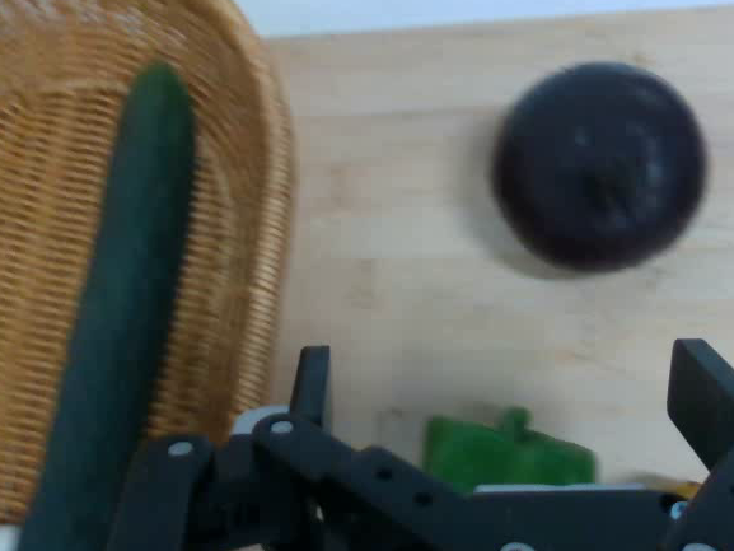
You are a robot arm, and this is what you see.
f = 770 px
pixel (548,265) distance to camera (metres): 0.33
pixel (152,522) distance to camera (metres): 0.11
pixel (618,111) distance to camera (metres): 0.28
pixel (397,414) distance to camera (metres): 0.32
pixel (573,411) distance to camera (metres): 0.31
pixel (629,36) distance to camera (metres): 0.36
